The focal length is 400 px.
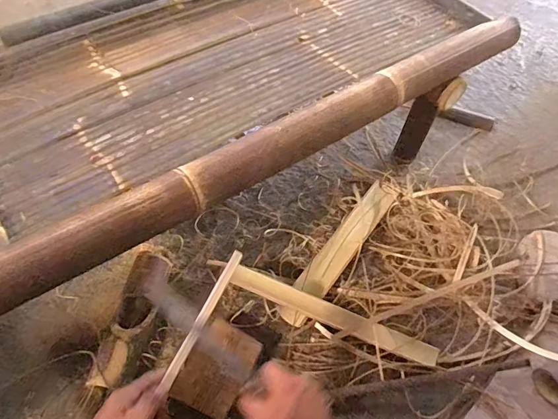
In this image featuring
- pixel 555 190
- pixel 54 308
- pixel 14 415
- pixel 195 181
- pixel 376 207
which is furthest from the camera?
pixel 555 190

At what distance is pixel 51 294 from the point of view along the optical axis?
33.67 inches

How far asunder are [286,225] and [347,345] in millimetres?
322

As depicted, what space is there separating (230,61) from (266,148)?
0.249 meters

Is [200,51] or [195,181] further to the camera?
[200,51]

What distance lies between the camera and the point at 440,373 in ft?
2.612

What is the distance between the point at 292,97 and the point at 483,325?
23.55 inches

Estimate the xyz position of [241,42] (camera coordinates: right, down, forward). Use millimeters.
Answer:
(-78, -347, 841)

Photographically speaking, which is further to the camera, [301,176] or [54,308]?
[301,176]

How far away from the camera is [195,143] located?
0.675 m

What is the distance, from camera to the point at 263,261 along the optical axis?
94.3 centimetres

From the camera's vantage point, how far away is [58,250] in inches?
21.27

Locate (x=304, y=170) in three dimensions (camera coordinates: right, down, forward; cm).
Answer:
(6.9, -10.8, 111.4)

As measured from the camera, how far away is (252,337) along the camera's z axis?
0.815m

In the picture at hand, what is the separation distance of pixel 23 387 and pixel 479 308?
0.919 m

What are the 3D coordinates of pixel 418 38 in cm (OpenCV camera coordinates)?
(31.4, -38.4, 90.9)

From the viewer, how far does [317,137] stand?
28.42 inches

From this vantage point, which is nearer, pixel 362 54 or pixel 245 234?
pixel 362 54

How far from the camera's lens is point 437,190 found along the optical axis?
41.26 inches

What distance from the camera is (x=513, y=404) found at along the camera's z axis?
29.83 inches

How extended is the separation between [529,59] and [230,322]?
1447 millimetres

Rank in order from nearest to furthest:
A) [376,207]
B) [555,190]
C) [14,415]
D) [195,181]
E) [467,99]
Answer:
[195,181]
[14,415]
[376,207]
[555,190]
[467,99]

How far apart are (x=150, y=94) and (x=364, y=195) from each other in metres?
0.563
